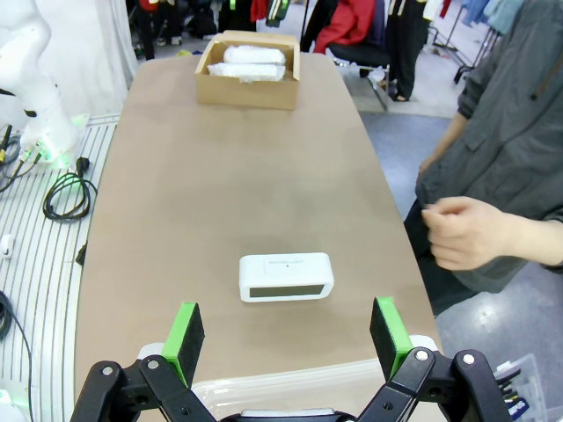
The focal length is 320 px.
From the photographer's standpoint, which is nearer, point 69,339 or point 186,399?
point 186,399

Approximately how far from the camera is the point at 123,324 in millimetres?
442

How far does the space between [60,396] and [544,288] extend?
2442 mm

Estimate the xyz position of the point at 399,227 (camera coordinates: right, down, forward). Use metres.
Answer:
(0.227, 0.018, 0.591)

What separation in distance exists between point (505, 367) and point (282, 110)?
1.571 metres

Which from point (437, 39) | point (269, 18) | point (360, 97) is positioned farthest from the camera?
point (437, 39)

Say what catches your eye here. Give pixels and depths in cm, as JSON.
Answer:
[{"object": "clock", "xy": [287, 278], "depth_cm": 44.0}, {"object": "wrapped clocks", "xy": [253, 61], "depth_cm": 74.1}]

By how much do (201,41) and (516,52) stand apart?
2.797m

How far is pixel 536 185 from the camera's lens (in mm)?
421

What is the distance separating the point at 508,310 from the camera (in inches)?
58.12

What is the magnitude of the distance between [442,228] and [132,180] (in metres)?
0.557

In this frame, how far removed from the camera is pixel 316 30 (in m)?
2.147

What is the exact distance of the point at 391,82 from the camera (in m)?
2.418

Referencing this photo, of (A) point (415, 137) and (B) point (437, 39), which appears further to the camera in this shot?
(B) point (437, 39)

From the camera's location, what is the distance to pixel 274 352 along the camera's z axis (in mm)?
447

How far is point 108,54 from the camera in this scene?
1.539 m

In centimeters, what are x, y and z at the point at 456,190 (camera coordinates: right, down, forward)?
(37.4, -5.9, 61.9)

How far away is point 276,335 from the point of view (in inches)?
18.17
